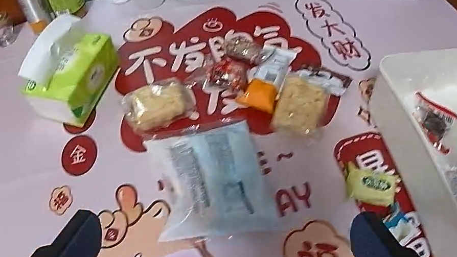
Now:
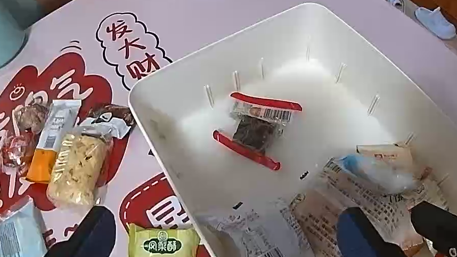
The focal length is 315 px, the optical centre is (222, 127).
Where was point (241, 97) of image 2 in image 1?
[422, 96]
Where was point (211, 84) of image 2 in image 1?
[412, 79]
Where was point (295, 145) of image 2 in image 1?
[455, 142]
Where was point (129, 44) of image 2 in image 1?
[329, 26]
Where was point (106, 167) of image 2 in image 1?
[324, 113]
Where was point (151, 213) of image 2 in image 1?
[360, 159]
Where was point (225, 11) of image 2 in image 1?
[402, 29]
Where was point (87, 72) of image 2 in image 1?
[292, 34]
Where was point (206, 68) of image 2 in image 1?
[418, 66]
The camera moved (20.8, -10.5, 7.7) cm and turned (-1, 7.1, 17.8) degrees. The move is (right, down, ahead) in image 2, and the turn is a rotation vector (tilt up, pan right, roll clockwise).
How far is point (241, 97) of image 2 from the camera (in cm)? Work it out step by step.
In image 1: (422, 96)
Lens distortion: too large to triangulate
Estimated depth ≈ 38.1 cm
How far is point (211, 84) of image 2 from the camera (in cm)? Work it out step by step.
In image 1: (412, 79)
Lens distortion: too large to triangulate
Estimated depth ≈ 35.6 cm
